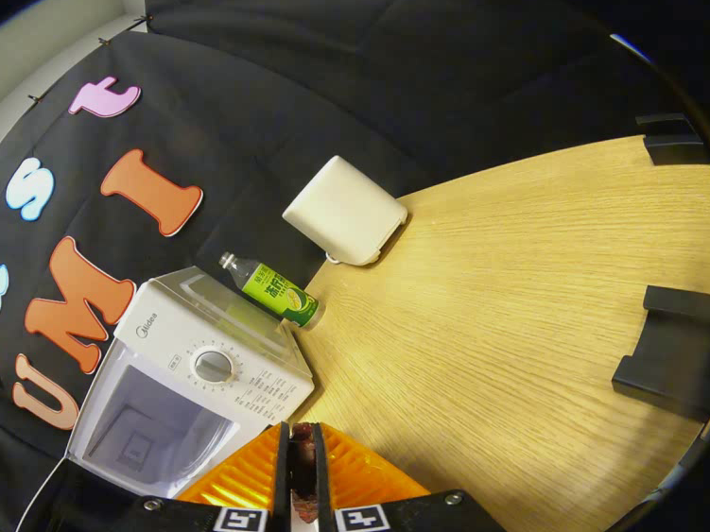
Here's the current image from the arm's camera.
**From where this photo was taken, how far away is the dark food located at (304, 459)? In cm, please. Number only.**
9.8

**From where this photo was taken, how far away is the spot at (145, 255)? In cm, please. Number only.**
66.3

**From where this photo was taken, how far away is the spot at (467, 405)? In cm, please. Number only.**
17.6

